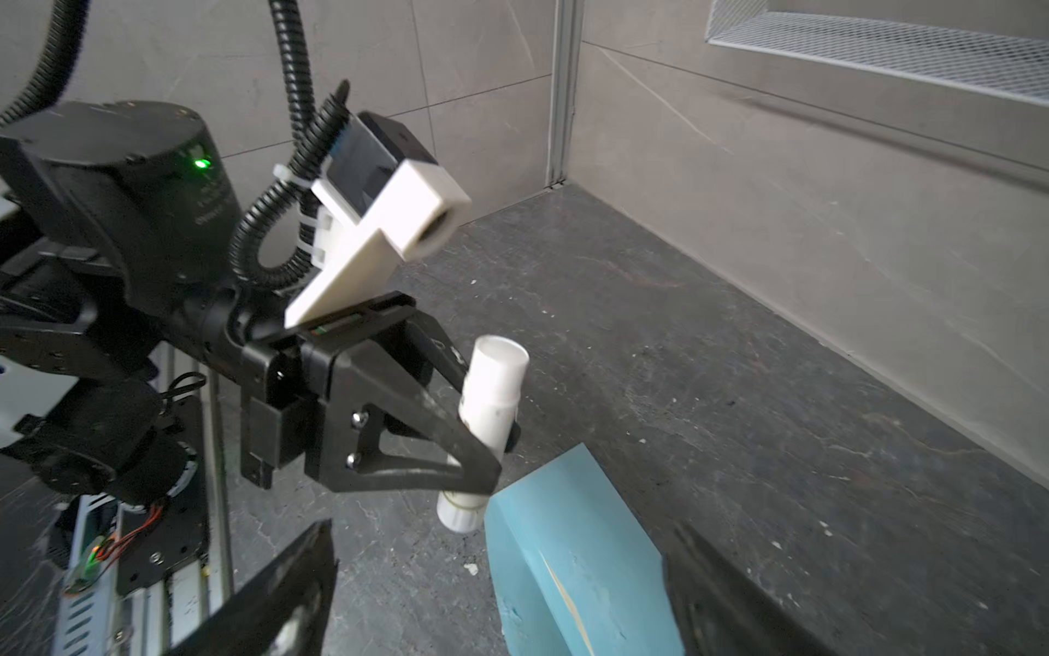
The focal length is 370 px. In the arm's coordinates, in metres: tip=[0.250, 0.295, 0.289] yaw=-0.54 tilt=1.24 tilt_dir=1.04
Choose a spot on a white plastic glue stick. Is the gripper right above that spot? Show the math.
White plastic glue stick: pixel (489, 399)
Spot straight below the gripper: below the image
Offset right in the image ≈ -0.003 m
Offset up in the image ≈ 0.056 m
Image right, in the arm's axes = (cos(yaw), sin(yaw)) = (cos(-0.54), sin(-0.54)) = (0.858, -0.514)
Image up, in the arm's axes = (-sin(yaw), cos(yaw)) = (0.514, 0.858)
Move = offset right · image right + offset up · image up = -0.003 · (0.858, -0.514) + 0.056 · (0.514, 0.858) = (0.026, 0.050) m
Target = tip + move = (0.250, 0.295) + (0.026, 0.050) = (0.276, 0.345) m
Length of the move = √(0.026² + 0.050²) = 0.056 m
Lined up (within 0.02 m)? 0.056 ≥ 0.02, so no
